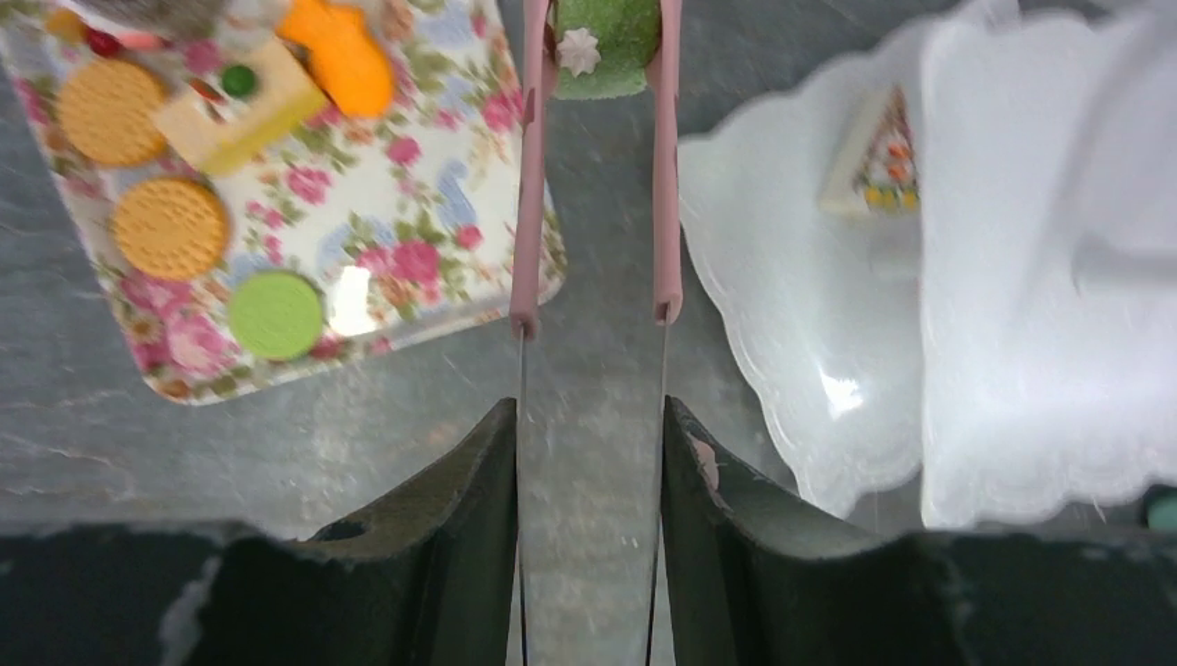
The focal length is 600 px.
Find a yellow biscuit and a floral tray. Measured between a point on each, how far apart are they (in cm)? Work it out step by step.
Yellow biscuit: at (170, 221), depth ~ 27.8 cm
Floral tray: at (374, 204), depth ~ 30.6 cm
Difference across the image ~ 8.7 cm
Depth difference = 30.6 - 27.8 = 2.8 cm
Straight-line distance = sqrt(difference across the image**2 + depth difference**2) = sqrt(8.7**2 + 2.8**2) = 9.1 cm
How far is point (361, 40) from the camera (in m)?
0.268
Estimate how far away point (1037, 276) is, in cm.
24.5
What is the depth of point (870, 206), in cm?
32.6
